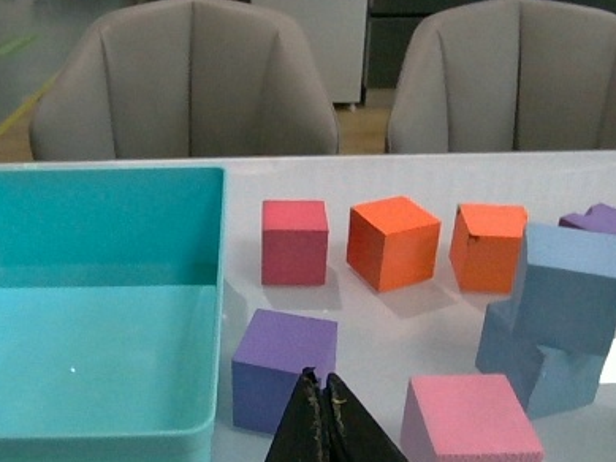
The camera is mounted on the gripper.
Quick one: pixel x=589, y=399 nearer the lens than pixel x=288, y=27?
yes

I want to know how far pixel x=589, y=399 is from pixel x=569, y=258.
approximately 12 centimeters

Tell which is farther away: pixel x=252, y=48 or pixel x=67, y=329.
pixel x=252, y=48

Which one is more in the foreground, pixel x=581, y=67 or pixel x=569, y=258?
pixel x=569, y=258

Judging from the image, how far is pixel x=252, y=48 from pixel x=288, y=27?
approximately 7 centimeters

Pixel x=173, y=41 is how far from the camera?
approximately 109 centimeters

